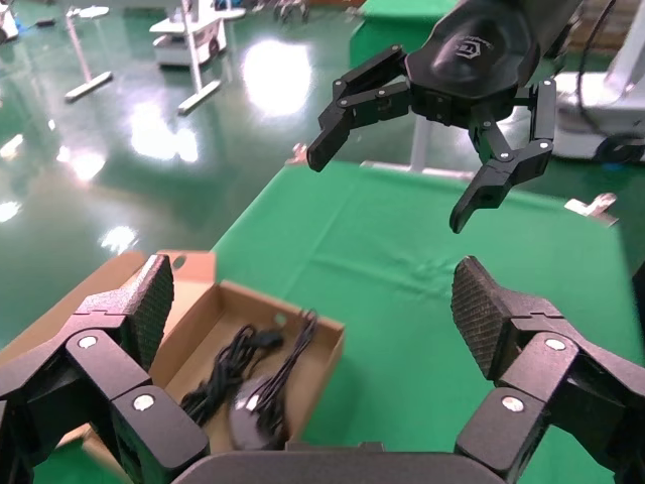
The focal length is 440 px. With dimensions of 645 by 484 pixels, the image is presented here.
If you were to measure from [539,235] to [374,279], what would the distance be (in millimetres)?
297

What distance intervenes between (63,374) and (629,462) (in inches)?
4.95

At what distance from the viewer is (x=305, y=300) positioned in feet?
2.059

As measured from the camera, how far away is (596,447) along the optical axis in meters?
0.106

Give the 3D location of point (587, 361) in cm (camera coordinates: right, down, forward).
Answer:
(6.3, 2.9, 10.9)

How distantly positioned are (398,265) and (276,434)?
1.089 feet

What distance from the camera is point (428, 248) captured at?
0.722 metres

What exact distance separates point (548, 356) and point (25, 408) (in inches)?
4.57

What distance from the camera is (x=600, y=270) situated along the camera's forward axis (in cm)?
67.9

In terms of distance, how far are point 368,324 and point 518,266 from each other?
26.3cm

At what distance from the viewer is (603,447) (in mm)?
105

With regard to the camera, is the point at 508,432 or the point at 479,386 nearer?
the point at 508,432

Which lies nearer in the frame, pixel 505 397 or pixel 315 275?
pixel 505 397

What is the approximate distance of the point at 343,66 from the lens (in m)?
3.911

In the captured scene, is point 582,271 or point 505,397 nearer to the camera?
point 505,397

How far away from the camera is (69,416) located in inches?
3.79

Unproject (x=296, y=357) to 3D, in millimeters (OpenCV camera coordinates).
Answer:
(-31, 137, 517)

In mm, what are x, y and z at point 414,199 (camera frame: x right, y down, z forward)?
(167, -79, 825)

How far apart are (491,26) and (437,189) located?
1.892 ft

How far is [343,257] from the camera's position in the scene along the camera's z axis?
70.5 centimetres

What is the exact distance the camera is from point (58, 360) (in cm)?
9.9
